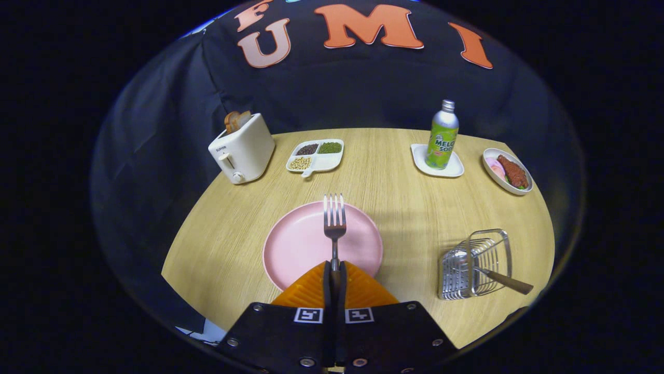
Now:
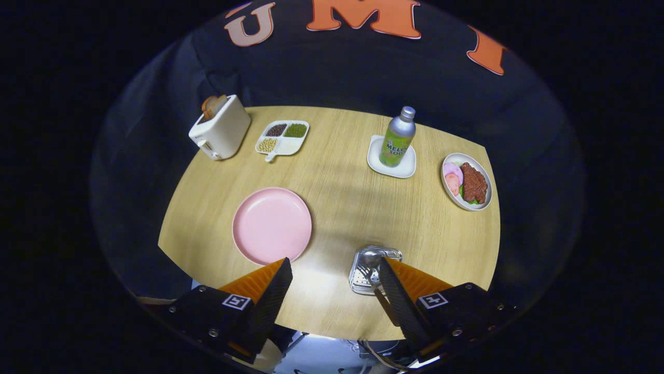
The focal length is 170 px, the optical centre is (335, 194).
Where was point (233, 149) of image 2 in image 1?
[259, 171]
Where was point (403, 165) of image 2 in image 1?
[451, 165]
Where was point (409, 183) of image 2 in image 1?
[463, 181]
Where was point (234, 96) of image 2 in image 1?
[258, 114]
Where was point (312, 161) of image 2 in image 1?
[356, 173]
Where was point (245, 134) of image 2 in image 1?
[271, 157]
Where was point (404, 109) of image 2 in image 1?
[444, 100]
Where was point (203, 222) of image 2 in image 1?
[219, 251]
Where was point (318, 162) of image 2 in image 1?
[363, 173]
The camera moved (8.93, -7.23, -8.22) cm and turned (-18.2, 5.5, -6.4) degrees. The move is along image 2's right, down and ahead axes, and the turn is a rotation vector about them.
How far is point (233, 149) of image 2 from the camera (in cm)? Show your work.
In image 1: (259, 171)
Lens distortion: too large to triangulate
Depth: about 45.0 cm
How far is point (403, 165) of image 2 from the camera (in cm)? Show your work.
In image 1: (451, 165)
Lens distortion: too large to triangulate
Depth: about 42.0 cm
